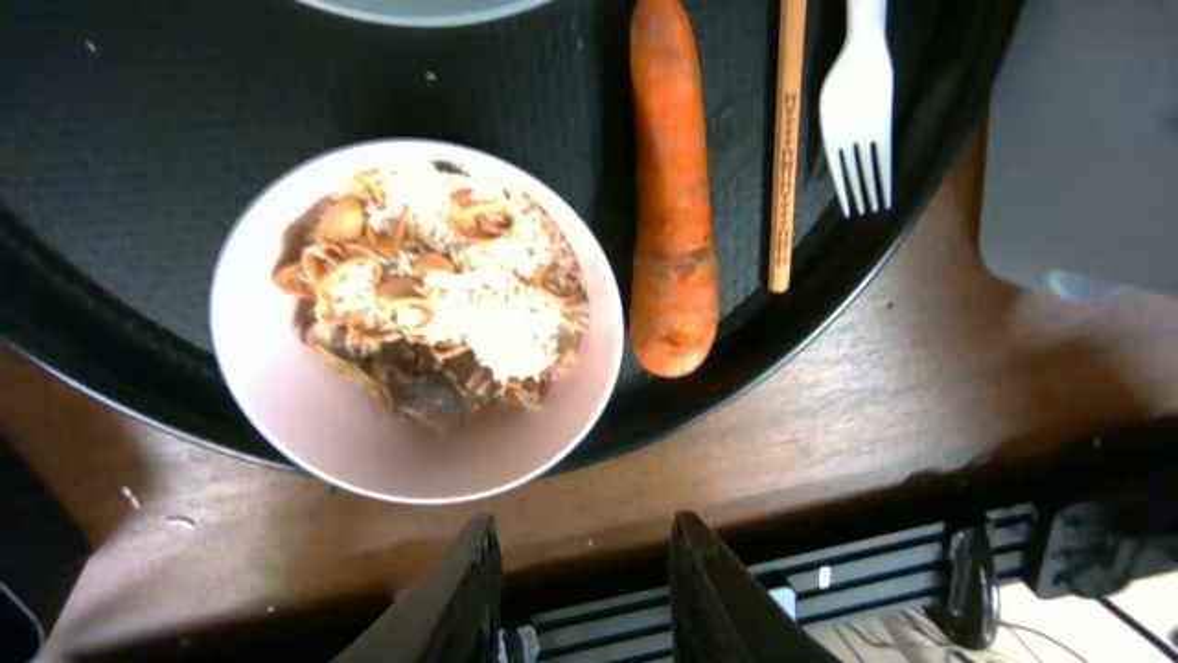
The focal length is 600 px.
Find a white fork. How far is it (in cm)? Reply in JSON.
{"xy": [860, 80], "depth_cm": 19.8}
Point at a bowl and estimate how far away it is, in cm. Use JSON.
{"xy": [337, 431], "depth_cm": 20.3}
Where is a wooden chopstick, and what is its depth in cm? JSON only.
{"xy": [792, 35], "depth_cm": 19.2}
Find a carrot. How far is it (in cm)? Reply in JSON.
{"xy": [676, 267], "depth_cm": 19.6}
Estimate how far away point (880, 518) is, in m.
0.300
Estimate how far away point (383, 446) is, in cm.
21.0
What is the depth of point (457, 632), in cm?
6.7
